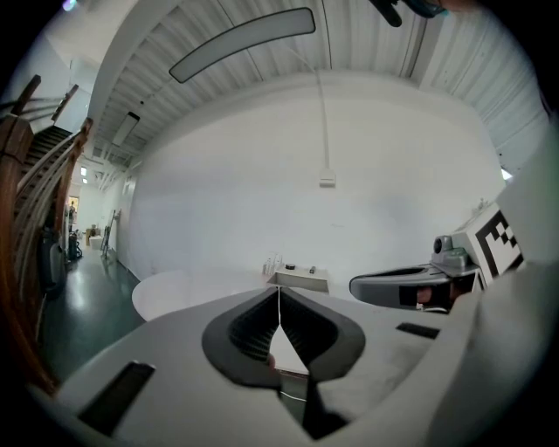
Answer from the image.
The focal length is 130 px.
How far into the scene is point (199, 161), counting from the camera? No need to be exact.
103 cm or so.
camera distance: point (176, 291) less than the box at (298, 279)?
Yes.
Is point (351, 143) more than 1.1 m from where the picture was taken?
No.
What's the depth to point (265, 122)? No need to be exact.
The camera is 88 cm from point (265, 122).
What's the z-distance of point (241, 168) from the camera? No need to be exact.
Estimated at 88 cm.
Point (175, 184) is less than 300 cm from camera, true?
Yes.
